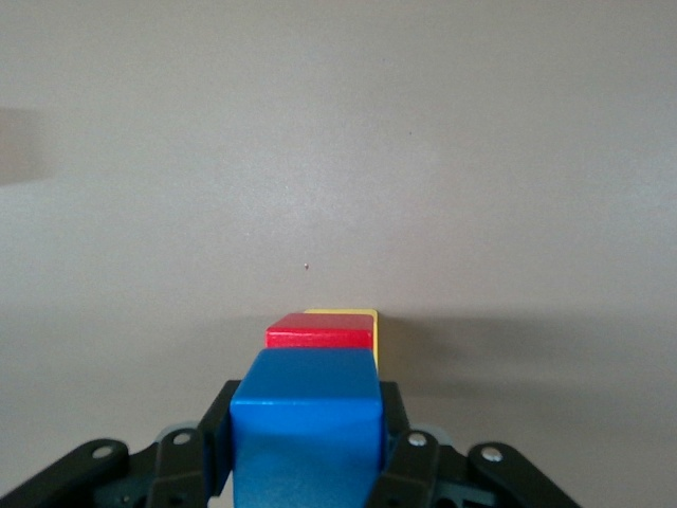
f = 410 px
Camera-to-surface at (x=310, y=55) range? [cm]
Estimated at 27.8 centimetres.
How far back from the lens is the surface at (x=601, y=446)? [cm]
Estimated at 26.9 centimetres.
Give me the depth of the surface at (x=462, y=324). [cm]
27.5 centimetres, roughly.
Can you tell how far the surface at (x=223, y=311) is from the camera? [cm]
The surface at (x=223, y=311) sits about 28.6 centimetres away.
